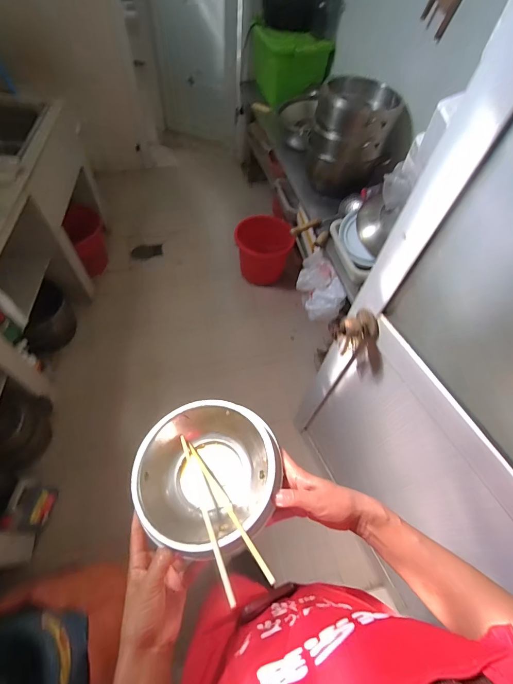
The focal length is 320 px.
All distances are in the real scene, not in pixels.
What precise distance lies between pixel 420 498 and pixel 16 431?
1.341m

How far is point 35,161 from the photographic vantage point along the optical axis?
4.169 ft

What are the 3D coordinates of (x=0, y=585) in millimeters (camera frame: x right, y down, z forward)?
(-820, 779, 1031)

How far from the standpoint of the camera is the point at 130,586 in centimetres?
37.4

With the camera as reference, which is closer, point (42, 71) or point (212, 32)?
point (42, 71)

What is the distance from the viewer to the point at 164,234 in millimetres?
2031

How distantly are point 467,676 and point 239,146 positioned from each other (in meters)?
2.838

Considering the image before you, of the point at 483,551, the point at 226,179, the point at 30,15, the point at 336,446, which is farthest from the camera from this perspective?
the point at 226,179

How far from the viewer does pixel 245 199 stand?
102.64 inches

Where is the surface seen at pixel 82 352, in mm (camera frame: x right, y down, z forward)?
(-862, 52, 1598)

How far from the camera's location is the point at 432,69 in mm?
1158

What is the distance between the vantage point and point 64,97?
1807mm

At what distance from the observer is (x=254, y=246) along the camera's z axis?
1.787 metres

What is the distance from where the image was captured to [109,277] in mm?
1821

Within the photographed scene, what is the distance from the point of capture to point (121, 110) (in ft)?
6.588

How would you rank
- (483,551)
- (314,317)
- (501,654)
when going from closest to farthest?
(501,654) → (483,551) → (314,317)

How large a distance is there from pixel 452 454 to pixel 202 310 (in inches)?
63.05

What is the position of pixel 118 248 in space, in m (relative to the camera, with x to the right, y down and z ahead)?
(-0.821, -0.555, 1.912)

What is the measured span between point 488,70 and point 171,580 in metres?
0.716

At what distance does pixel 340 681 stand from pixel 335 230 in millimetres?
1225

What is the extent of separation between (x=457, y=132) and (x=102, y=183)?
7.170 ft

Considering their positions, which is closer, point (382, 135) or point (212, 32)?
point (382, 135)

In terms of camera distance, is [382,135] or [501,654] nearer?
[501,654]
